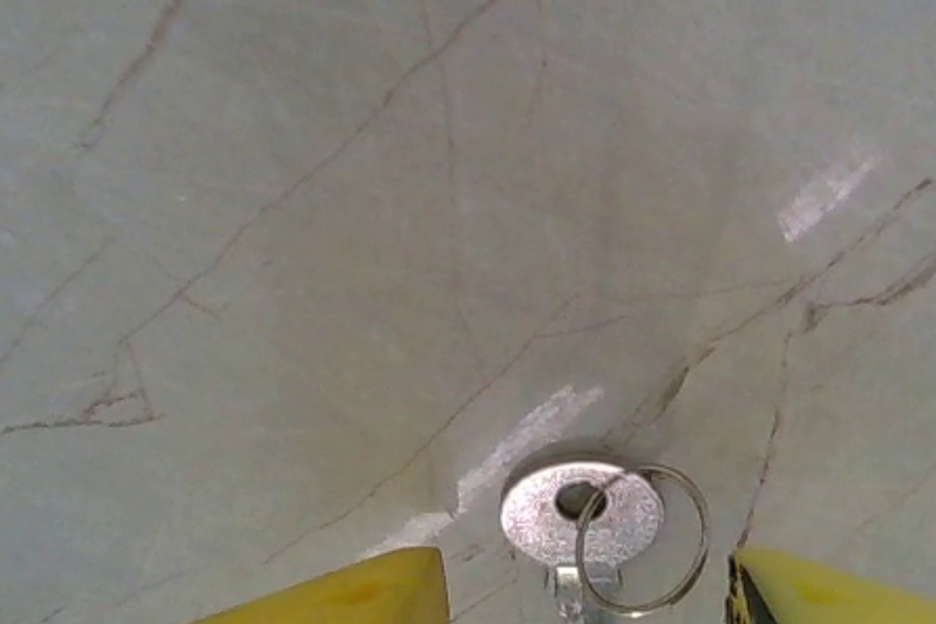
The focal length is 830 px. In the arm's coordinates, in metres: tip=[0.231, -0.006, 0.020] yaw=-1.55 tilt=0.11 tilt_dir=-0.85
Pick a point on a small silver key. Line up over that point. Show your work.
Small silver key: pixel (545, 499)
Going straight down, the gripper lands at: (578, 523)
Offset right in the image ~ -0.004 m
Offset up in the image ~ 0.005 m
Image right, in the arm's axes = (cos(yaw), sin(yaw)) = (cos(-1.55), sin(-1.55)) = (0.021, -1.000)
Image up, in the arm's axes = (-sin(yaw), cos(yaw)) = (1.000, 0.021)
Move = offset right * image right + offset up * image up = -0.004 * (0.021, -1.000) + 0.005 * (1.000, 0.021) = (0.005, 0.004) m
Goal = tip + move = (0.231, -0.006) + (0.005, 0.004) = (0.236, -0.002) m
Distance to move = sqrt(0.005**2 + 0.004**2) = 0.006 m
Lined up to begin with (within 0.02 m)? 0.006 < 0.02, so yes
